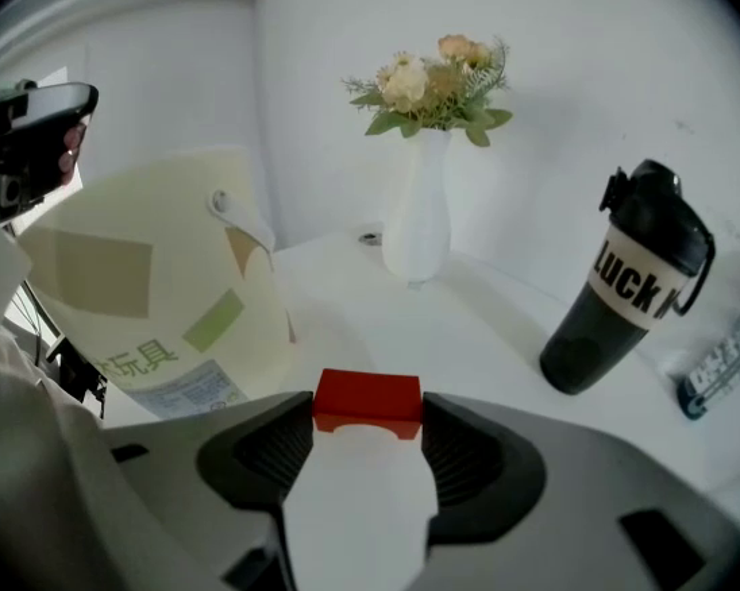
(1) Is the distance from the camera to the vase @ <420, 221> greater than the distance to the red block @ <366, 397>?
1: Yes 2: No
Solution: 1
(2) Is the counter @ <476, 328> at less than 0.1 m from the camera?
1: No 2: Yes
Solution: 1
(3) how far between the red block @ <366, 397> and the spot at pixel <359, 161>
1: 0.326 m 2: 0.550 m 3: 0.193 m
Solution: 2
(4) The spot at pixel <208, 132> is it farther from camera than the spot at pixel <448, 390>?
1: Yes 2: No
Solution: 1
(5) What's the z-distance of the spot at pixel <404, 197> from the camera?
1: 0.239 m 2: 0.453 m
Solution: 1
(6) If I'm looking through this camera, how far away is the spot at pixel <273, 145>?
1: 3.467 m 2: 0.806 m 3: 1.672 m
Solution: 2
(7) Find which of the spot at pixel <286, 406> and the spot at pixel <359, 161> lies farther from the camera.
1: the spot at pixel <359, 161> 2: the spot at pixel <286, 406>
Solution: 1
